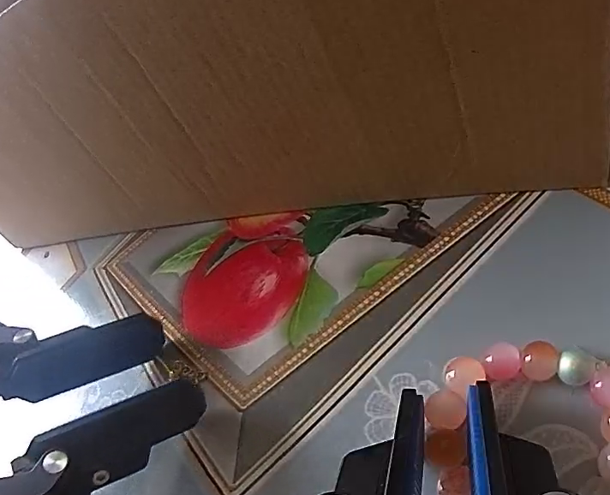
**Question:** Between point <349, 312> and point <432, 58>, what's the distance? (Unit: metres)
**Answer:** 0.075 metres.

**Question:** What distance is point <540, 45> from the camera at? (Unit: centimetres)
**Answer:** 10.8 centimetres.

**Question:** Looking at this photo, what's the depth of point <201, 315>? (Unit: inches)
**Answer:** 7.0 inches.

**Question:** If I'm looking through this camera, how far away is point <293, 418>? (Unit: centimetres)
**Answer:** 14.0 centimetres.

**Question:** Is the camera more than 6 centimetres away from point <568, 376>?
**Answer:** Yes.

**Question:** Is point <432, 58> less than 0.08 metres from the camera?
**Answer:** No.

